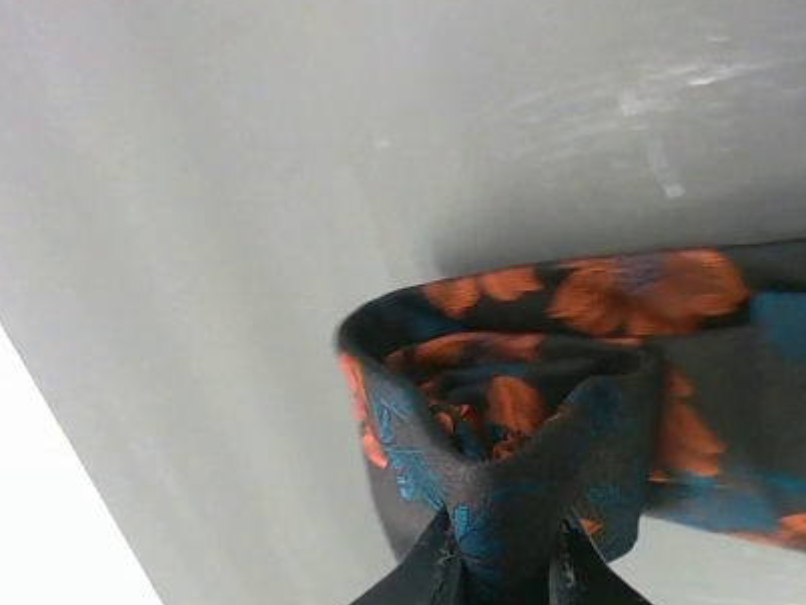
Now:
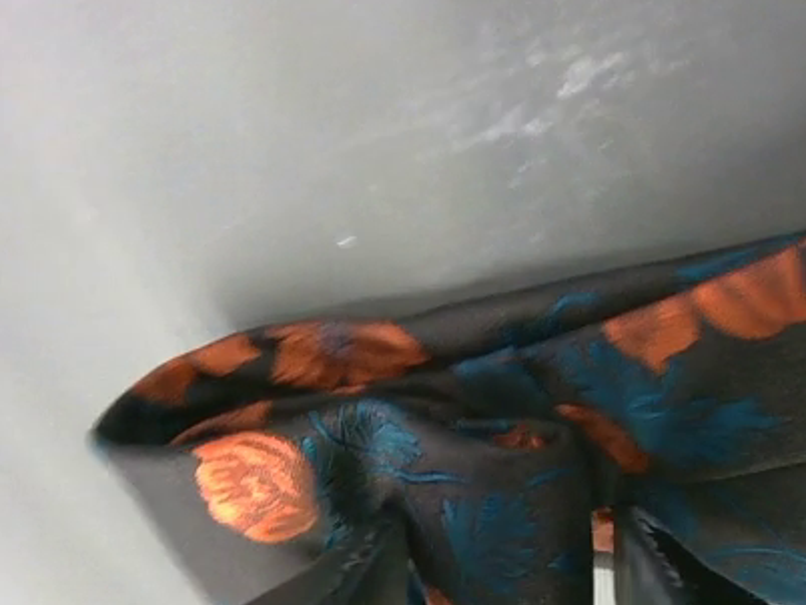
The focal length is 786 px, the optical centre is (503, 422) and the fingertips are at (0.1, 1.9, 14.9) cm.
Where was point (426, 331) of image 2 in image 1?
[758, 267]
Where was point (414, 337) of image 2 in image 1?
[739, 275]
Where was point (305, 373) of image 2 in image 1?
[584, 313]
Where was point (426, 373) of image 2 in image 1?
[721, 329]
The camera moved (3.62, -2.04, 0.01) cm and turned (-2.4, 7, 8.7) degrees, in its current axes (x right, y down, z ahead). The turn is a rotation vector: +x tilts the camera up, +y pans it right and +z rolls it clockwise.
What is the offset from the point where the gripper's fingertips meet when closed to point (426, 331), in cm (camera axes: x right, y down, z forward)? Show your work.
Match in image 1: (758, 267)
Lens distortion: small
Corrected for the turn = (758, 267) rotated by (2.4, -7, -8.7) degrees = (630, 209)
Disparity in x = 630 - 426 = 204 px
Pixels from centre = 630 - 503 = 127 px
Depth = (focal length * move right - pixels from centre * move ahead) / disparity = (786 * 3.62 - 127 * 0.01) / 204 = (2845.32 - 1.27) / 204 = 2844.05 / 204 = 13.9 cm
Right of the camera = (x - centre x) * depth / focal length = (426 - 503) * 13.9 / 786 = -1.4 cm
Down from the camera = (y - centre y) * depth / focal length = (331 - 422) * 13.9 / 786 = -1.6 cm
From the fingertips = (right, down, depth) - fingertips = (-1.4, -1.6, 13.9) - (0.1, 1.9, 14.9) = (-1.5, -3.5, -1.0) cm
Would closing now pinch that exact spot? no
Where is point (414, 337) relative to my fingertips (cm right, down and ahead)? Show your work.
Match in image 1: (739, 275)
Lens distortion: small
Corrected for the turn = (739, 275) rotated by (2.4, -7, -8.7) degrees = (613, 219)
Disparity in x = 613 - 414 = 199 px
Pixels from centre = 613 - 503 = 110 px
Depth = (focal length * move right - pixels from centre * move ahead) / disparity = (786 * 3.62 - 110 * 0.01) / 199 = (2845.32 - 1.1) / 199 = 2844.22 / 199 = 14.3 cm
Right of the camera = (x - centre x) * depth / focal length = (414 - 503) * 14.3 / 786 = -1.6 cm
Down from the camera = (y - centre y) * depth / focal length = (337 - 422) * 14.3 / 786 = -1.5 cm
From the fingertips = (right, down, depth) - fingertips = (-1.6, -1.5, 14.3) - (0.1, 1.9, 14.9) = (-1.7, -3.4, -0.6) cm
Would closing now pinch that exact spot? no
